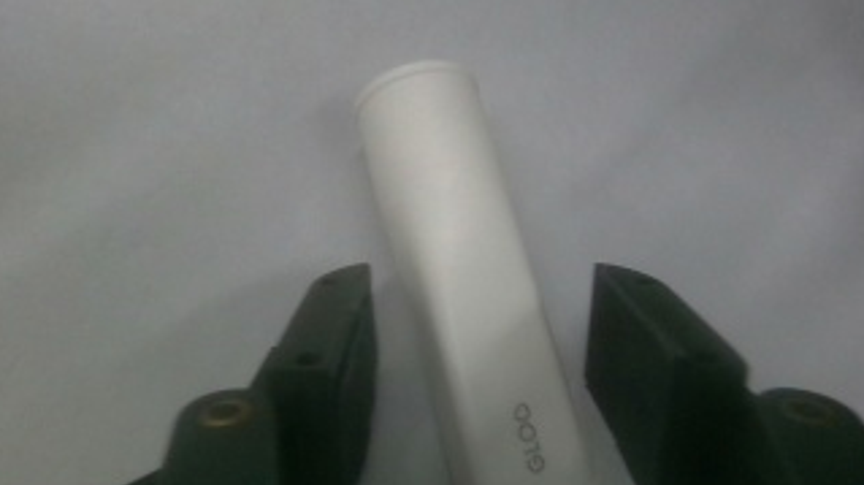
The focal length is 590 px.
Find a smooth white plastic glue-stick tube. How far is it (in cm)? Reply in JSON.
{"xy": [507, 418], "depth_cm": 9.1}
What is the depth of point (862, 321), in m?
0.132
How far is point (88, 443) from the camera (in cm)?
9.8
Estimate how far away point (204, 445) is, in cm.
6.1
